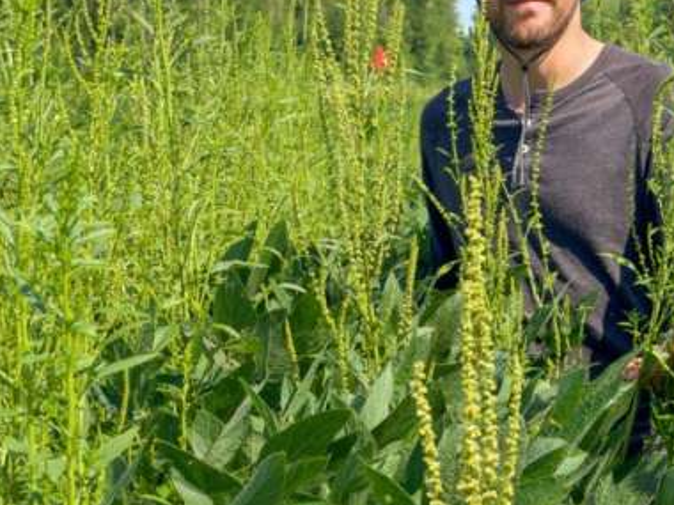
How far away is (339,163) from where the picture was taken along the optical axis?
2.40 metres

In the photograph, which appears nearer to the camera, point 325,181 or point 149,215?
point 149,215

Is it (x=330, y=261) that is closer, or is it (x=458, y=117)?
(x=330, y=261)

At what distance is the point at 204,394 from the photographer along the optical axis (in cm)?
250

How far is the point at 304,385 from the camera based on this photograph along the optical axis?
2.51 metres

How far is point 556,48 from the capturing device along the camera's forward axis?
137 inches

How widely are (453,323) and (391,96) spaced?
0.52 meters

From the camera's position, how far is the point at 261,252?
124 inches

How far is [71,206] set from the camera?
144cm

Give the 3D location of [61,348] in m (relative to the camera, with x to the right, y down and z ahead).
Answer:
(-0.29, 0.10, 1.49)

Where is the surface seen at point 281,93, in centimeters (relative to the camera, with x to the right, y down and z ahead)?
(-19, -54, 472)

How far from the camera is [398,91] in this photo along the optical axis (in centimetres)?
318

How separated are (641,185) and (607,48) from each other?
41cm

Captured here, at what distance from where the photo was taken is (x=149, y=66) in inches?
98.8

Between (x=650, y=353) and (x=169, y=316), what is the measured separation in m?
0.83

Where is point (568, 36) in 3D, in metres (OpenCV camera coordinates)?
(0.58, -0.54, 3.50)

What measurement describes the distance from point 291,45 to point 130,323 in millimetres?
2439

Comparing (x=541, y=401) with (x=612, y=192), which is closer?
(x=541, y=401)

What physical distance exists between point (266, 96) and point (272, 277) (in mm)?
1430

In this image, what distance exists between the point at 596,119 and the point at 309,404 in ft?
4.19

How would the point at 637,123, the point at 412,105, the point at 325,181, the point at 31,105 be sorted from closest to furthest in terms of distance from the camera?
1. the point at 31,105
2. the point at 637,123
3. the point at 325,181
4. the point at 412,105

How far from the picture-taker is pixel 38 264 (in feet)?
5.22

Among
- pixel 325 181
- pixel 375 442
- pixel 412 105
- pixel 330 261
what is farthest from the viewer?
pixel 412 105
